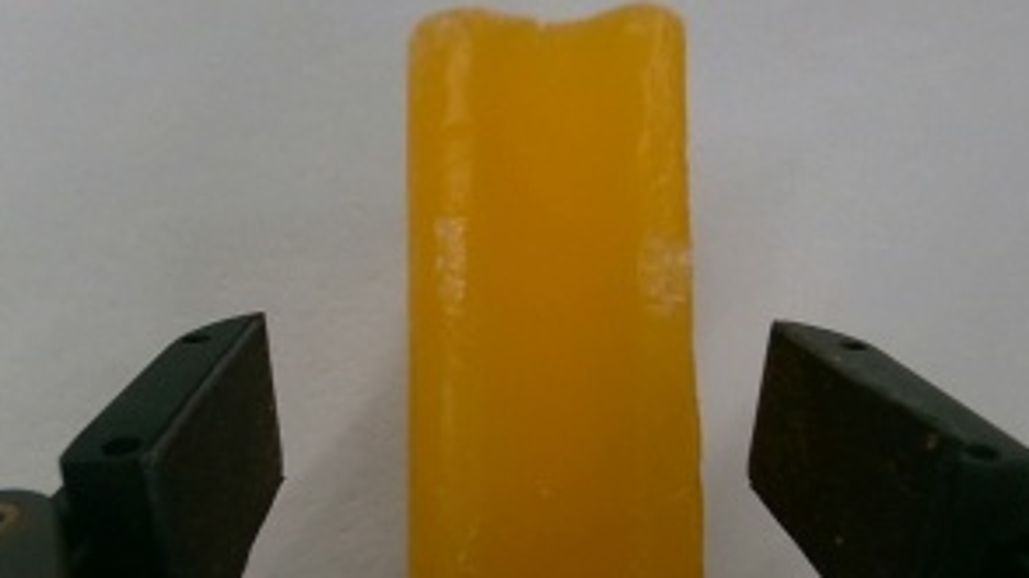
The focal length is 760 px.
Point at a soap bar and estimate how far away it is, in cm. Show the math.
Location: (554, 443)
Edge pixels: (411, 408), (694, 408)
Size in pixels = 694 - 411 = 283 px
Physical size ≈ 2.8 cm
Depth = focal length * physical size / size in pixels = 760 * 2.8 / 283 = 7.5 cm
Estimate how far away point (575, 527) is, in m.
0.07
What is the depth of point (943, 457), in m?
0.07
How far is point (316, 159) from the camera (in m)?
0.15
